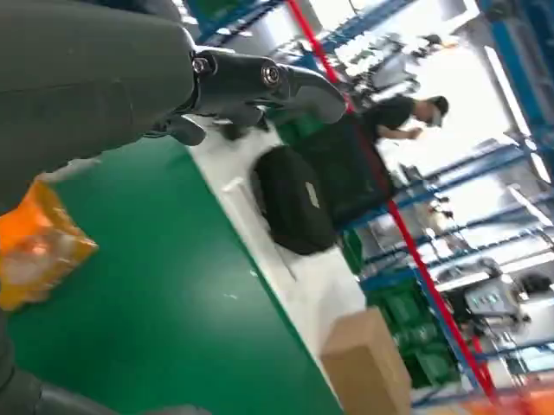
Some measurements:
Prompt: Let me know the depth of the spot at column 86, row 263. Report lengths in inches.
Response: 16.4 inches.

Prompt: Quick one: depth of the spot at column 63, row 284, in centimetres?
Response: 38.2 centimetres.

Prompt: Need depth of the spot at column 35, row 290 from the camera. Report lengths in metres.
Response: 0.344 metres.

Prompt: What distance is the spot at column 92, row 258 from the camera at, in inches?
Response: 16.9 inches.

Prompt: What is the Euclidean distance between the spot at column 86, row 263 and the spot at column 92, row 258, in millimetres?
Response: 12 millimetres.

